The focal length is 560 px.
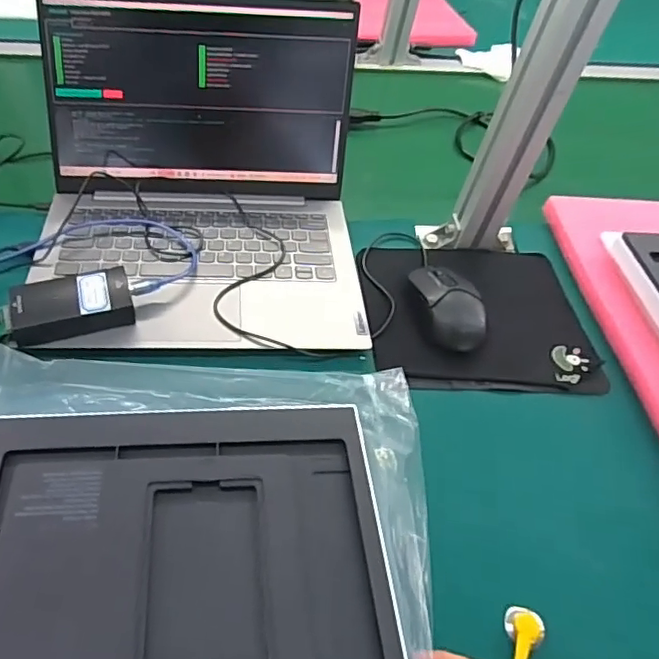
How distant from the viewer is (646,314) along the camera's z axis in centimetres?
57.7

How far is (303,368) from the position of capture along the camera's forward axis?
1.657 ft

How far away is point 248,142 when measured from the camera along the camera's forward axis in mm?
608

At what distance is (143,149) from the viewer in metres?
0.582

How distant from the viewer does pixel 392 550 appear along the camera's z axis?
40.1cm

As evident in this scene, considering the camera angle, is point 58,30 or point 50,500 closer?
point 50,500

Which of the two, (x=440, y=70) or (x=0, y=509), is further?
(x=440, y=70)

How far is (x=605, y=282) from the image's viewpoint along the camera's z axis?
0.615 metres

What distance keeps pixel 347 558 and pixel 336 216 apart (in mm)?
363

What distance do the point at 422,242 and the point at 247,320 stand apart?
23.5 cm

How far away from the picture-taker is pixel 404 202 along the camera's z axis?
1.139 m

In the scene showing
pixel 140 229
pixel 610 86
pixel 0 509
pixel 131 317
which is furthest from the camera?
pixel 610 86

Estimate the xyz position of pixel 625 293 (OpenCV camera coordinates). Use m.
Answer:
(0.289, -0.038, 0.601)

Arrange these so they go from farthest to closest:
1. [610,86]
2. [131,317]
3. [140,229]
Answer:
1. [610,86]
2. [140,229]
3. [131,317]

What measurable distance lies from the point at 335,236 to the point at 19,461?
0.371 metres

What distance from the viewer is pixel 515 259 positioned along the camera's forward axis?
25.52 inches

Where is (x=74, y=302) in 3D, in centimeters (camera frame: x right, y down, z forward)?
(-21.9, -2.4, 46.0)

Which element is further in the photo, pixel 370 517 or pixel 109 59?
pixel 109 59

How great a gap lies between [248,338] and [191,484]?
146 millimetres

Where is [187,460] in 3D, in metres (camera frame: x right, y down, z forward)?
(-0.108, 0.098, 0.420)

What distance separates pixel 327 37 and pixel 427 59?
0.425 meters

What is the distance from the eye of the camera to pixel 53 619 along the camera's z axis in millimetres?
339

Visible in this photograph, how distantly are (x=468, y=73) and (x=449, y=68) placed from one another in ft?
0.105
